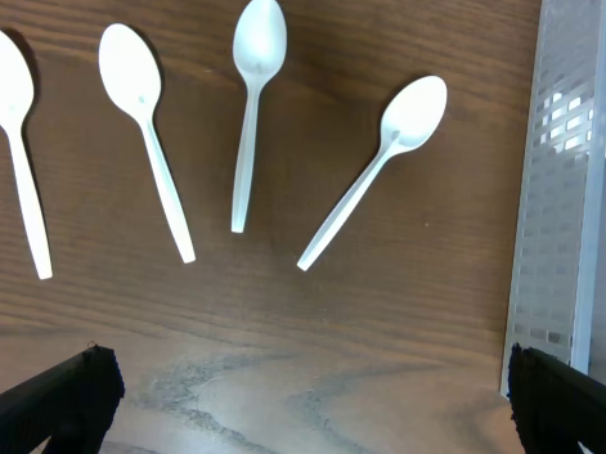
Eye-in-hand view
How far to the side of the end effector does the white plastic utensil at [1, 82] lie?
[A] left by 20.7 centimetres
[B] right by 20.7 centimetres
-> A
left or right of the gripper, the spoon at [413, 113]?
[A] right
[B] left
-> A
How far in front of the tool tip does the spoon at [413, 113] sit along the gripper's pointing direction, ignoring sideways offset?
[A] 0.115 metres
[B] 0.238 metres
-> B
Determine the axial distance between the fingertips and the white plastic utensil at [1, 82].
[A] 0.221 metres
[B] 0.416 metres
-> A
